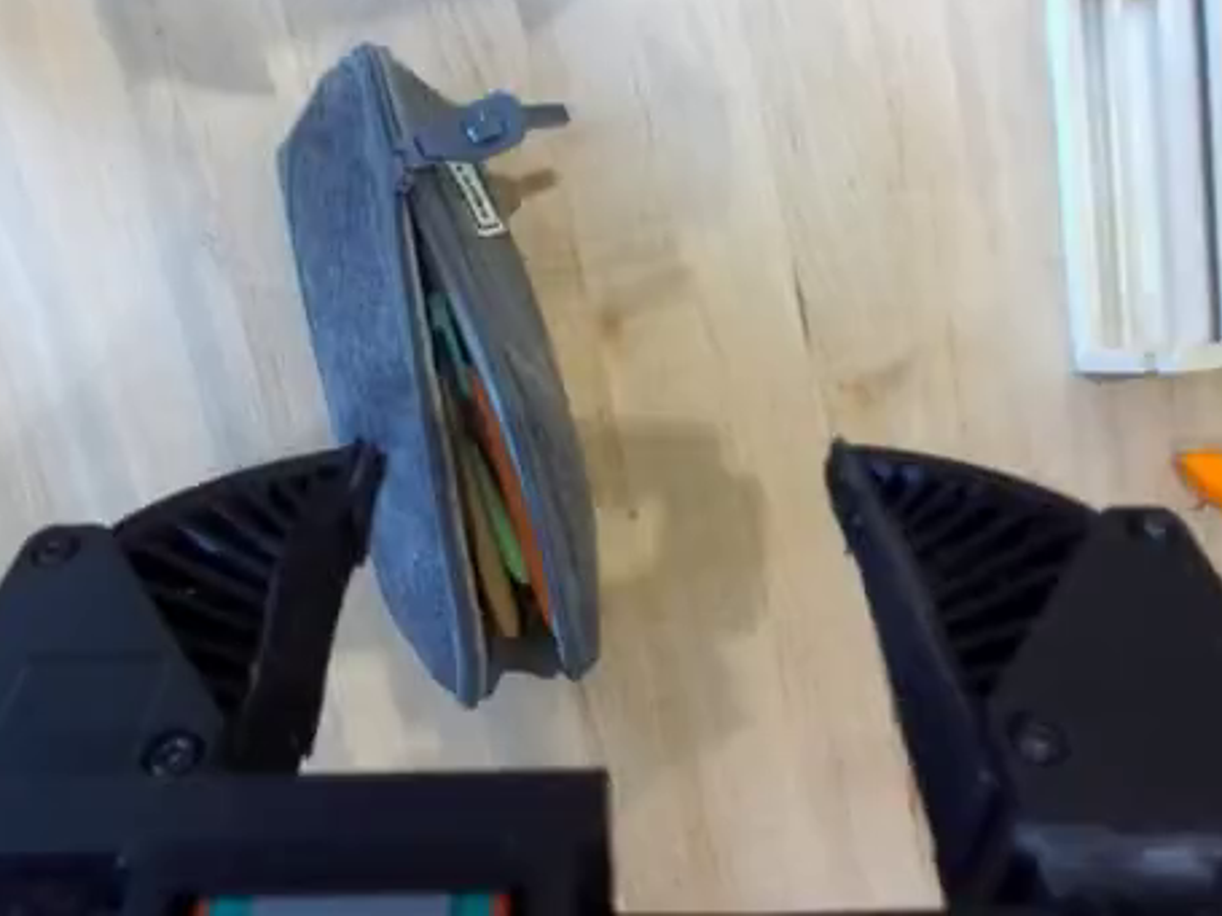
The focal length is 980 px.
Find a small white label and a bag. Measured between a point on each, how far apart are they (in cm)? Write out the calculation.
Small white label: at (474, 192), depth ≈ 34.1 cm
Bag: at (444, 393), depth ≈ 32.0 cm
Offset across the image ≈ 7.1 cm
Depth offset = 34.1 − 32.0 = 2.1 cm
Distance = √(offset across the image² + depth offset²) = √(7.1² + 2.1²) = 7.4 cm
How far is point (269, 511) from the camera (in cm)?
16.4
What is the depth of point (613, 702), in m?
0.420
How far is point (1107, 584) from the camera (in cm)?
13.3
